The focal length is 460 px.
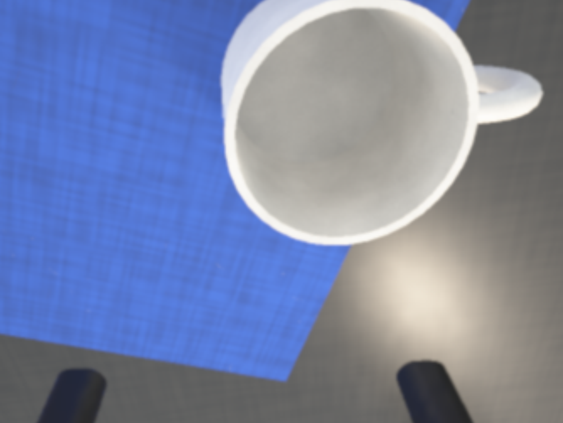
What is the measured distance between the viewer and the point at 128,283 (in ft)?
0.848

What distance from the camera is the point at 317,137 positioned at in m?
0.228

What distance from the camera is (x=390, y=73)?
21.8cm

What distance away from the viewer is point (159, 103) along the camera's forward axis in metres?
0.214

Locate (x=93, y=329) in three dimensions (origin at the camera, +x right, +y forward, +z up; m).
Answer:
(-0.115, 0.271, -0.072)

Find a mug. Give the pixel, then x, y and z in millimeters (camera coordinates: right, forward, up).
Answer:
(353, 110), at (33, 224, 47)

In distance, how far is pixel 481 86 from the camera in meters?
0.198

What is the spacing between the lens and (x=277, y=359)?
0.301m

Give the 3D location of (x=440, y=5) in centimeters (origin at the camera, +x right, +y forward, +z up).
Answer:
(6.8, 21.2, 8.9)

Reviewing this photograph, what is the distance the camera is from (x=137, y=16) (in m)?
0.196

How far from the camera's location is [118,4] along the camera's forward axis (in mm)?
193
